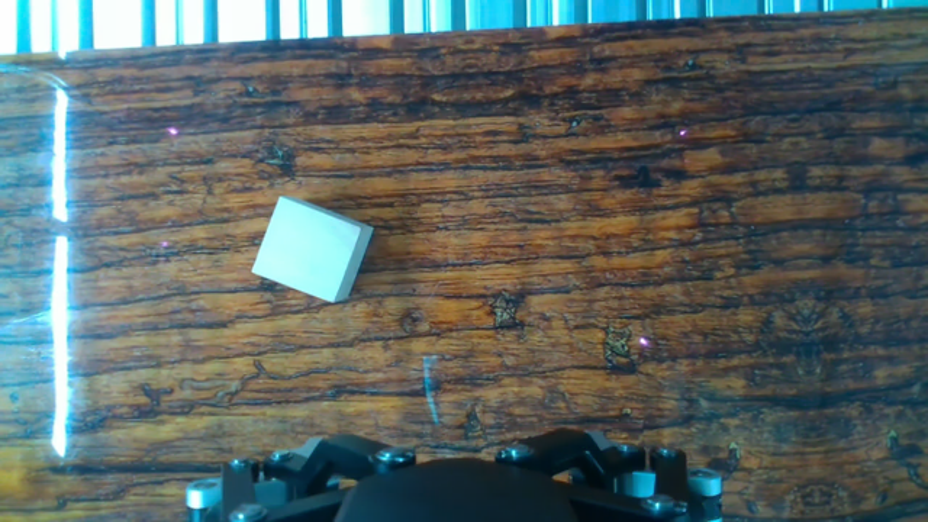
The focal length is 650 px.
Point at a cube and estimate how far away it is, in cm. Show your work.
Location: (313, 245)
Edges: (298, 288), (327, 211)
Span in the image = √((327 - 298)² + (288 - 211)²) = 82 px
Physical span ≈ 4.8 cm
Distance from the camera = focal length × physical span / span in the image = 650 × 4.8 / 82 = 38.0 cm
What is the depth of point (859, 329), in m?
0.430
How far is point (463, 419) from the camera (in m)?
0.425
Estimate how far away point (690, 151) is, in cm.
42.7
